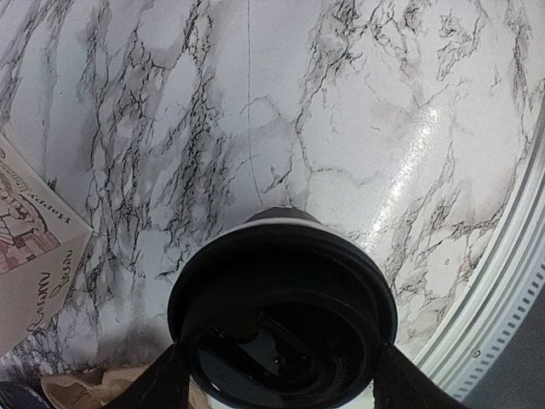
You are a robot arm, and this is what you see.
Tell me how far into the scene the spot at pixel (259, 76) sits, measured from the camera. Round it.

19 centimetres.

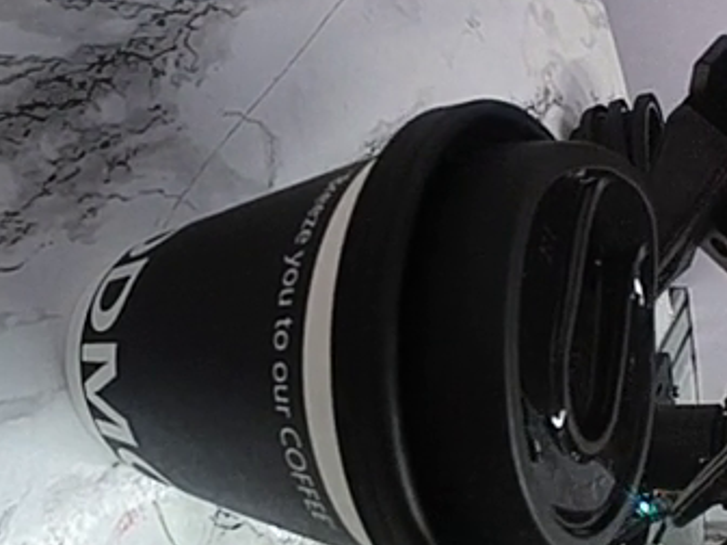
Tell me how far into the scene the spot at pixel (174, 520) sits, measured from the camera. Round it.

19 centimetres.

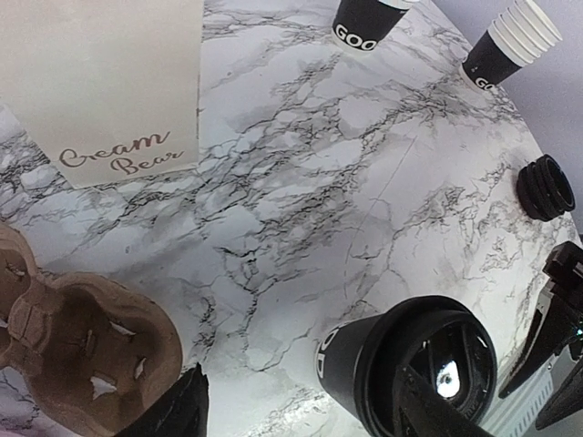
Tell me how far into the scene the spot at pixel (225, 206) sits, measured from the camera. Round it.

25 centimetres.

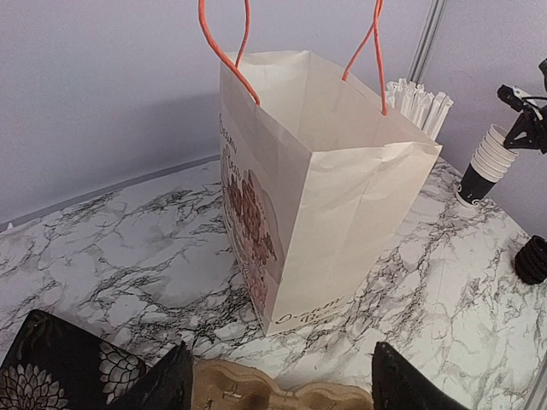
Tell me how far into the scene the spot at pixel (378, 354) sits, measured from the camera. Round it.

9 centimetres.

